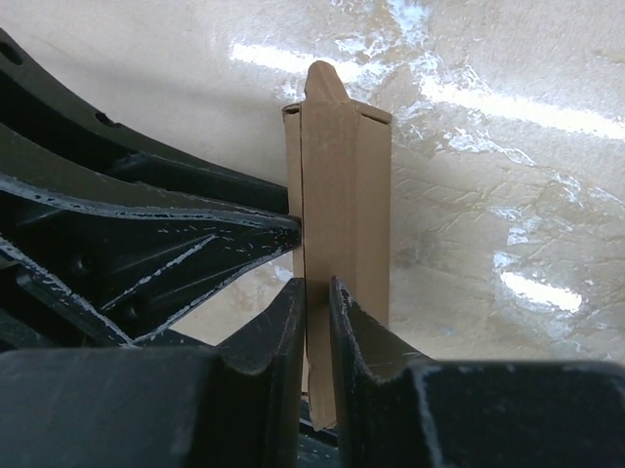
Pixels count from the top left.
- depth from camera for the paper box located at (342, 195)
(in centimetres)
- approx. 14.7 centimetres
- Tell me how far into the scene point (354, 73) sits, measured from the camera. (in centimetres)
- approx. 21.8 centimetres
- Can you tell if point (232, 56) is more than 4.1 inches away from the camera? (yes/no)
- yes
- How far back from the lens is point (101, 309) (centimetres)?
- approx. 13.3 centimetres
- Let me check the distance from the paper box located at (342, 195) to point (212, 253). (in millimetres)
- approx. 55 millimetres
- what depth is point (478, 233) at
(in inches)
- approx. 8.6 inches
